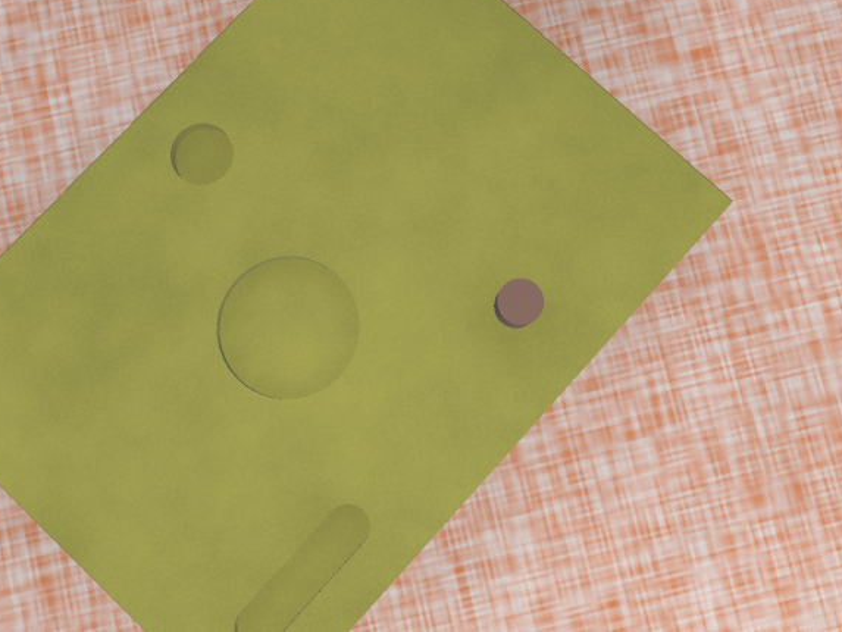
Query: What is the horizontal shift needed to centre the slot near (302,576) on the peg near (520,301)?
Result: About 100 millimetres
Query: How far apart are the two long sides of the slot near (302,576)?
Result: About 13 millimetres
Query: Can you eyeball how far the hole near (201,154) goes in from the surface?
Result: About 6 millimetres
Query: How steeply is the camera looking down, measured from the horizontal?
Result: About 86°
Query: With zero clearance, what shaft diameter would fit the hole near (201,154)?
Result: About 19 millimetres
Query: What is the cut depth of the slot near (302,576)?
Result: About 4 millimetres
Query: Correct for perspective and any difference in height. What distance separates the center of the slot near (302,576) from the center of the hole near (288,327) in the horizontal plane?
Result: About 72 millimetres
